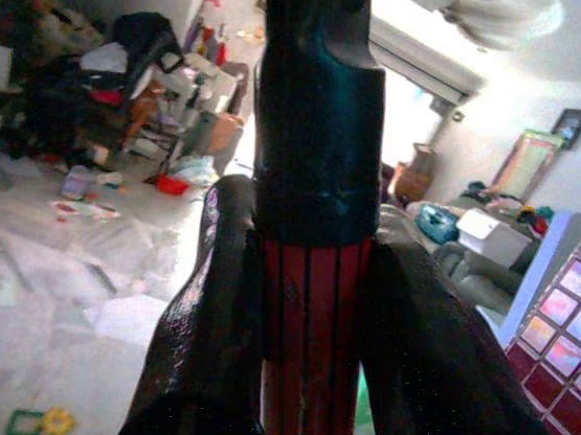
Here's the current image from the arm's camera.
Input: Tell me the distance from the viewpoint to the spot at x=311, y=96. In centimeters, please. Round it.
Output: 6 cm.
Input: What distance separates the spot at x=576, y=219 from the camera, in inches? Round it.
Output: 38 in.
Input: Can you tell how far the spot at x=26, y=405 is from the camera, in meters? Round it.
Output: 1.07 m.
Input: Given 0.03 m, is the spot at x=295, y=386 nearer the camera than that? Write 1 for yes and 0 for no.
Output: 0
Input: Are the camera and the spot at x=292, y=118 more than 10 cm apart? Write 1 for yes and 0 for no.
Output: 0
